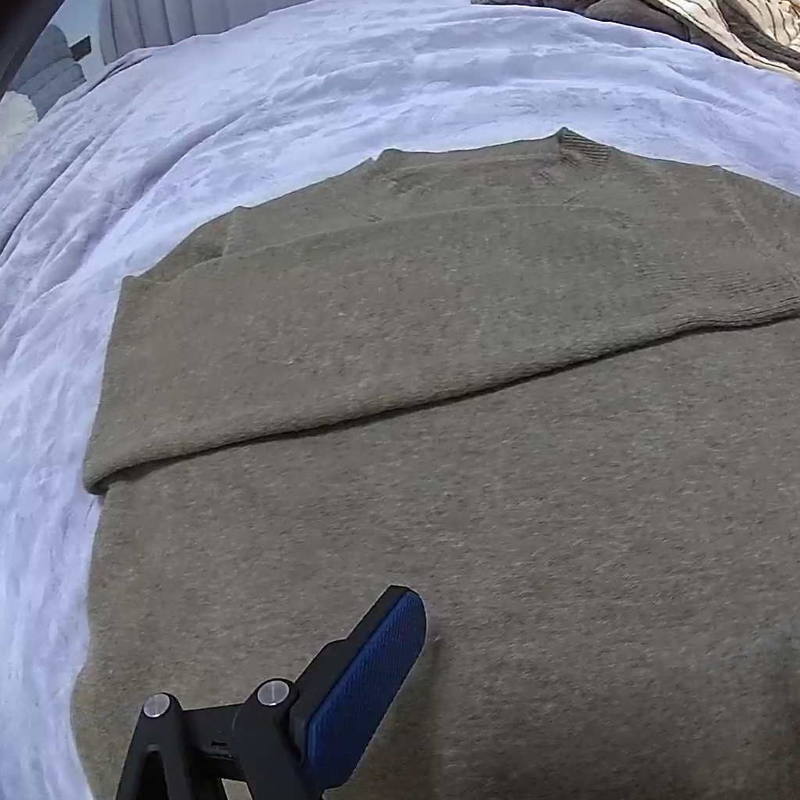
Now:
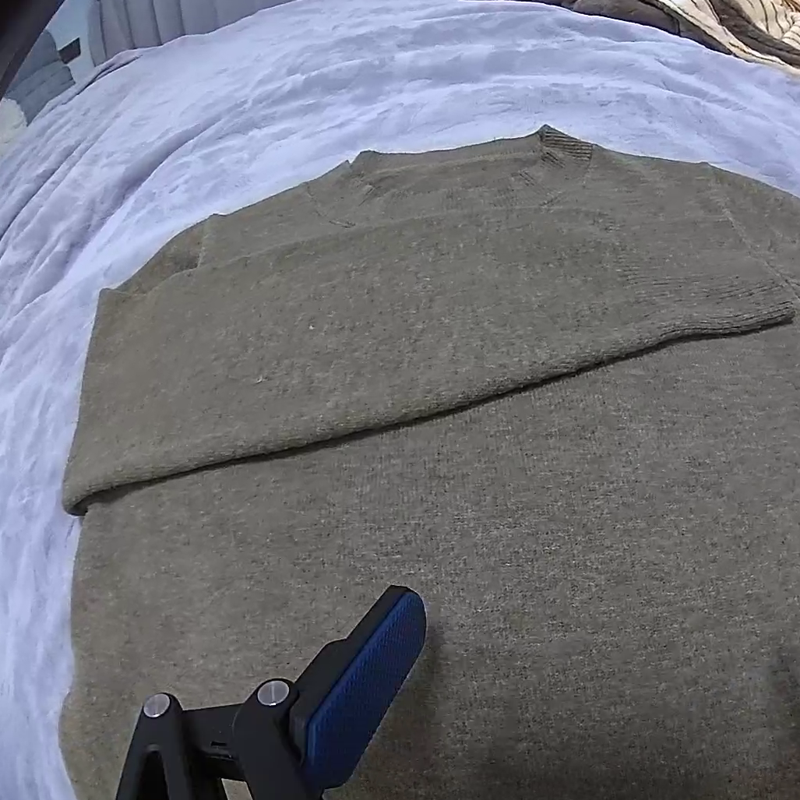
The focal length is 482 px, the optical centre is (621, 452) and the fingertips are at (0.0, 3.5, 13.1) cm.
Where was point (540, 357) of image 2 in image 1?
[565, 344]
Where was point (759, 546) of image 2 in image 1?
[772, 521]
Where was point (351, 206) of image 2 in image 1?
[377, 201]
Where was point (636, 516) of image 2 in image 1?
[656, 490]
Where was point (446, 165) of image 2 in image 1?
[469, 164]
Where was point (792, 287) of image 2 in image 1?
out of view
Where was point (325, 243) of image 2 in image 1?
[353, 235]
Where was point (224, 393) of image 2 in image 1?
[254, 374]
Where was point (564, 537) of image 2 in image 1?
[588, 509]
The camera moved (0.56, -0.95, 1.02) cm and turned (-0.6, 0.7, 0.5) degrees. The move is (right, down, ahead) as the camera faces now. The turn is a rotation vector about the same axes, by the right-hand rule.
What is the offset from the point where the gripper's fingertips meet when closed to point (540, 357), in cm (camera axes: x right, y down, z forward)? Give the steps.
In image 1: (565, 344)
Lens distortion: small
With the camera's turn undone = (565, 344) rotated by (0.6, -0.7, -0.5) degrees = (558, 339)
Parallax in x = 558 - 540 = 18 px
Pixels from centre = 558 - 621 = -63 px
Depth = (focal length · move right - pixels from centre · move ahead) / parallax = (482 · 0.56 - (-63) · 1.02) / 18 = (269.92 - (-64.26)) / 18 = 334.18 / 18 = 18.6 cm
Right of the camera = (x - centre x) · depth / focal length = (540 - 621) · 18.6 / 482 = -3.1 cm
Down from the camera = (y - centre y) · depth / focal length = (357 - 452) · 18.6 / 482 = -3.7 cm
From the fingertips = (right, down, depth) - fingertips = (-3.1, -3.7, 18.6) - (0.0, 3.5, 13.1) = (-3.1, -7.2, 5.5) cm
Between the fingers? no
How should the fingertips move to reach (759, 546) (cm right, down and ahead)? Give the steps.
In image 1: (772, 521)
Lens distortion: small
With the camera's turn undone = (772, 521) rotated by (0.6, -0.7, -0.5) degrees = (766, 514)
Parallax in y = 514 - 546 = -32 px
Pixels from centre = 514 - 452 = 62 px
Depth = (focal length · move down - pixels from centre · move ahead) / parallax = (482 · (-0.95) - 62 · 1.02) / (-32) = (-457.9 - 63.24) / (-32) = -521.14 / (-32) = 16.3 cm
Right of the camera ≈ 4.9 cm
Down from the camera ≈ 3.3 cm
From the fingertips = (right, down, depth) - fingertips = (4.9, 3.3, 16.3) - (0.0, 3.5, 13.1) = (4.9, -0.2, 3.2) cm
Between the fingers? no
